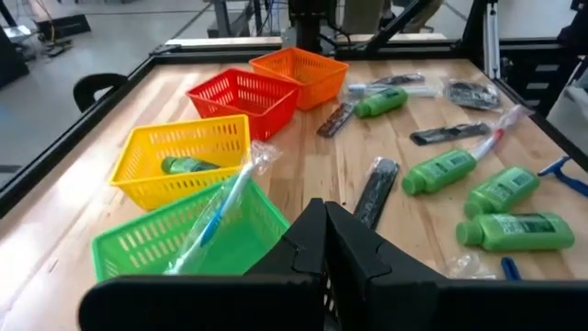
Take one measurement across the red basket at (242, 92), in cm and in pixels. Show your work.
Actual size ≈ 18.0 cm
Edge pixels: (190, 91), (292, 115)
Apparent size = √((292 - 190)² + (115 - 91)²) = 105 px
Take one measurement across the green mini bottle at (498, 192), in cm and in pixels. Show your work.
Actual size ≈ 4.1 cm
Edge pixels: (488, 178), (510, 208)
Apparent size = √((510 - 488)² + (208 - 178)²) = 37 px
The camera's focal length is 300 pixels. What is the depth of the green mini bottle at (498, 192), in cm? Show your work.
Distance = focal length × actual size / apparent size = 300 × 4.1 / 37 = 33.2 cm
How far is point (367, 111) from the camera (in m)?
0.514
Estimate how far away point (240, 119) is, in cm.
42.4
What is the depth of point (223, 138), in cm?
43.2
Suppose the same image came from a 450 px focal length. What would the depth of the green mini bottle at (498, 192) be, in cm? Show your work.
Distance = focal length × actual size / apparent size = 450 × 4.1 / 37 = 49.9 cm
